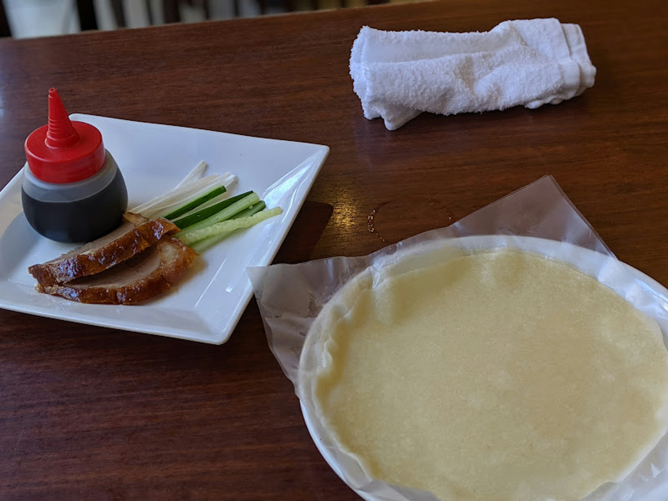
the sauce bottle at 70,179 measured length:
0.093 metres.
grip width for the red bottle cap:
0.045 metres.
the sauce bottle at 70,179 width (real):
0.059 metres.
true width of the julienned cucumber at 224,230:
0.010 metres.
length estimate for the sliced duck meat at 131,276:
0.094 metres.
